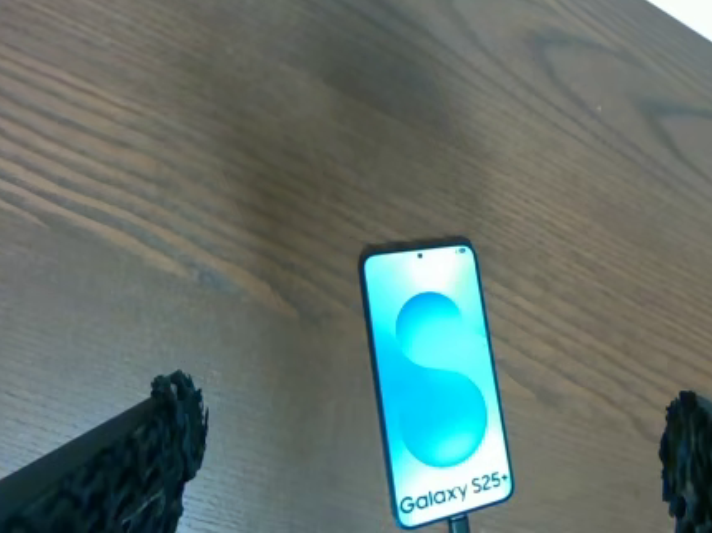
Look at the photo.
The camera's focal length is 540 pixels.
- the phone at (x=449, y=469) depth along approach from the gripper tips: 15 centimeters
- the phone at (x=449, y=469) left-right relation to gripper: right
